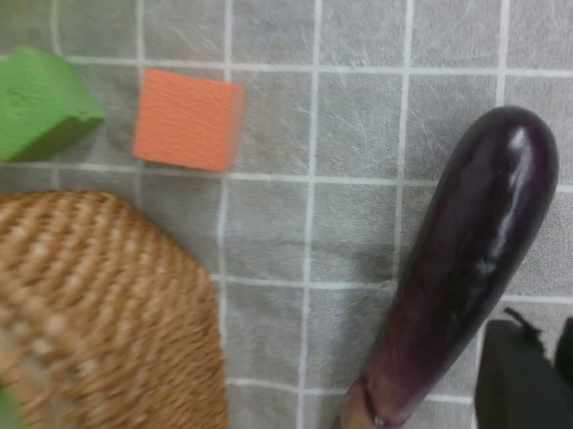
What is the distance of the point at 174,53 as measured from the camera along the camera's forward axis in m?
0.273

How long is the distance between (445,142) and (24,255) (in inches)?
6.70

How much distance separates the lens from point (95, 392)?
174 mm

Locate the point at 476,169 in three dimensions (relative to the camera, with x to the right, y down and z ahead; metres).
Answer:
(0.069, -0.016, 0.214)

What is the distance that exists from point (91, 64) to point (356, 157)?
13.0cm

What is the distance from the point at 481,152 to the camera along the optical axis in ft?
0.701

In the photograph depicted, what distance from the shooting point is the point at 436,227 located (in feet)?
0.743

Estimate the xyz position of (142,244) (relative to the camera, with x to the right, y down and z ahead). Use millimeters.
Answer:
(-58, 12, 242)

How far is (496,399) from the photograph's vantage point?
0.091 m

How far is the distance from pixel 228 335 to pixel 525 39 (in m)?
0.183

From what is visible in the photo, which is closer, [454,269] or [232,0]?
[454,269]

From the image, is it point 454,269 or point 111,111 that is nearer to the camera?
point 454,269

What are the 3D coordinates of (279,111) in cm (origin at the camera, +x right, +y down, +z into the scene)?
(-0.3, -4.6, 26.7)

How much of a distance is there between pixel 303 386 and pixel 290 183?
9.3 cm

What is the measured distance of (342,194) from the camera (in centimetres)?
26.4

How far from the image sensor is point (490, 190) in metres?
0.210

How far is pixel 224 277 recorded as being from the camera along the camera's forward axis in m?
0.275

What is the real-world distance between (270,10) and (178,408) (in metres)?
0.172

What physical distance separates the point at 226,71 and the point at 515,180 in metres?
0.135

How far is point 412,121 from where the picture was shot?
258mm

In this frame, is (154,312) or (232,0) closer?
(154,312)
